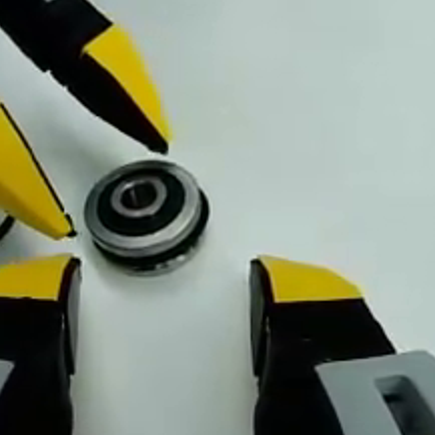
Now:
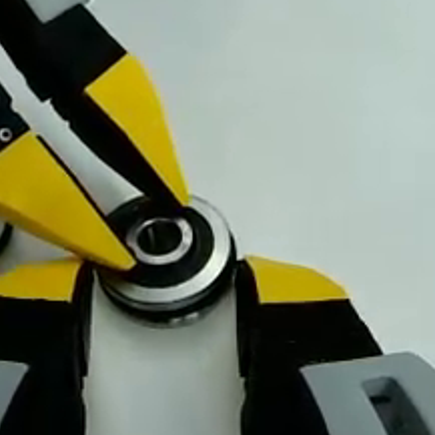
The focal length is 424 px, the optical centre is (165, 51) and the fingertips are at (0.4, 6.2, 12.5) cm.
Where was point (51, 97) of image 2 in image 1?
[50, 67]
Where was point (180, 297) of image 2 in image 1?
[155, 245]
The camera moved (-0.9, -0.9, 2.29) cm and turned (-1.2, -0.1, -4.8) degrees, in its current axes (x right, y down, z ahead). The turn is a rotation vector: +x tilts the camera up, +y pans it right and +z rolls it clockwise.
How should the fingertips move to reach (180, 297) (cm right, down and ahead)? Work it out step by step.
In image 1: (155, 245)
Lens distortion: too large to triangulate
Depth ≈ 10.0 cm
Right of the camera ≈ 0.4 cm
Down from the camera ≈ 6.6 cm
Offset = (right, down, depth) - fingertips = (0.4, 6.6, 10.0) - (0.4, 6.2, 12.5) = (0.0, 0.4, -2.5) cm
Between the fingers? maybe
